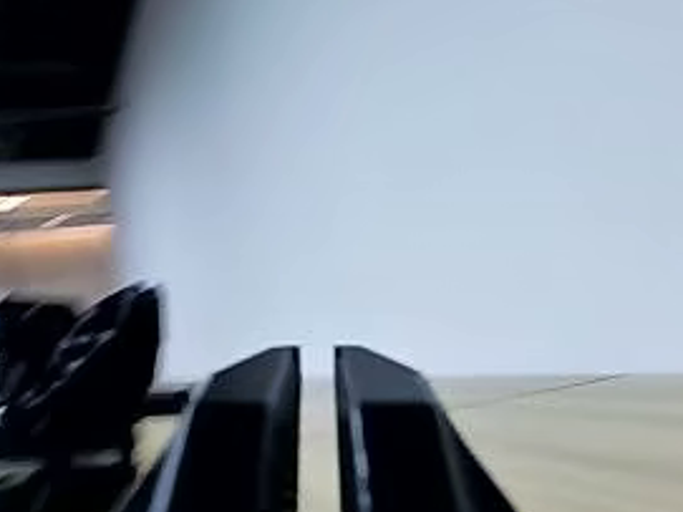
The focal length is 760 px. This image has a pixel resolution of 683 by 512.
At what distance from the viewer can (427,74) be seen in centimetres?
109.4

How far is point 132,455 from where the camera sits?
32.4 cm

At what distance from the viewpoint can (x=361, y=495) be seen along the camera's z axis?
6.7 centimetres

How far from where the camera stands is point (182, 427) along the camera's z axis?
0.07m

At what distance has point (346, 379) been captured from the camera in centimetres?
8.2

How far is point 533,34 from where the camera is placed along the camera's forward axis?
0.92 meters
